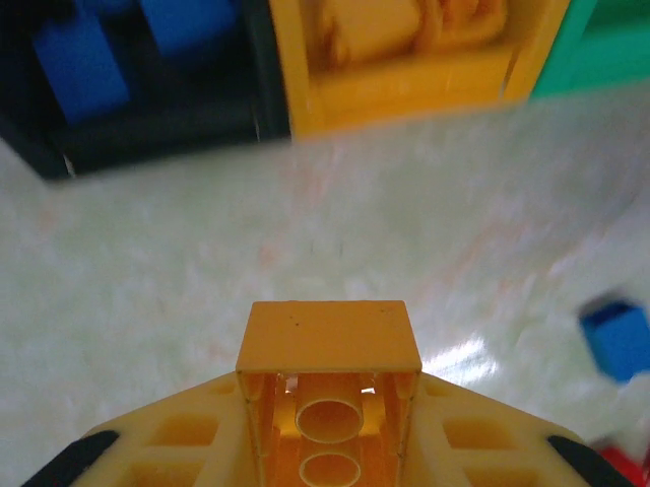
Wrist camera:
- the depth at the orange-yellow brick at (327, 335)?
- Maybe 7.6 cm.
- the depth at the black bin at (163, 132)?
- Maybe 18.1 cm.
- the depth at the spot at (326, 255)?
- Maybe 23.1 cm.
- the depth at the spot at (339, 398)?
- Maybe 7.7 cm.
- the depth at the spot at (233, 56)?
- Maybe 21.5 cm.
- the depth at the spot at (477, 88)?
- Maybe 19.2 cm.
